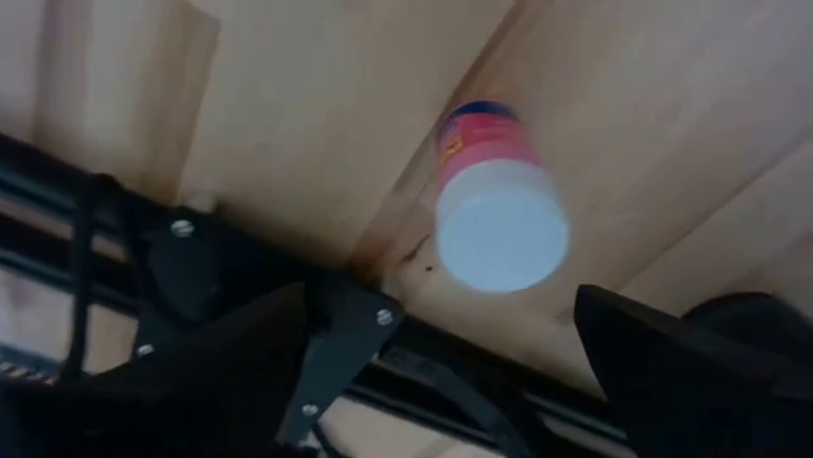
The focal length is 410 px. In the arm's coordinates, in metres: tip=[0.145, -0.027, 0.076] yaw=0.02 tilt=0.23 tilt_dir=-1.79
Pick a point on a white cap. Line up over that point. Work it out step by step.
White cap: pixel (501, 201)
Where the gripper would land: (446, 262)
Gap right in the image ≈ 0.014 m
Gap up in the image ≈ 0.020 m
Image right, in the arm's axes = (cos(yaw), sin(yaw)) = (cos(0.02), sin(0.02)) = (1.000, 0.020)
Image up, in the arm's axes = (-sin(yaw), cos(yaw)) = (-0.020, 1.000)
Move = gap right × image right + gap up × image up = 0.014 × (1.000, 0.020) + 0.020 × (-0.020, 1.000) = (0.014, 0.020) m
New position = tip + move = (0.145, -0.027) + (0.014, 0.020) = (0.159, -0.007) m
Distance to move = √(0.014² + 0.020²) = 0.024 m
Already lined up (within 0.02 m)? 0.024 ≥ 0.02, so no
